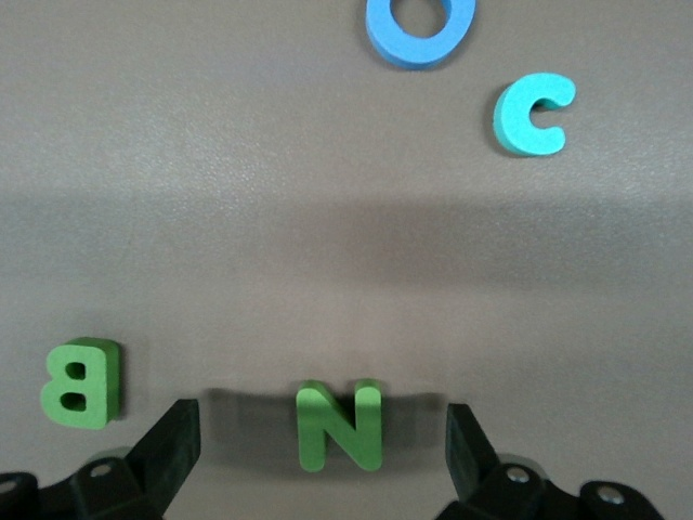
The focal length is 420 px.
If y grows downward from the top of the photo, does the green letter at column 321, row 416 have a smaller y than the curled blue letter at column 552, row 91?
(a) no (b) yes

(a)

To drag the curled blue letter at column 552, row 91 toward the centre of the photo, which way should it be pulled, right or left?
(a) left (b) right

(a)

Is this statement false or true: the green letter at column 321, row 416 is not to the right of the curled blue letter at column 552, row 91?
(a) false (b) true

(b)

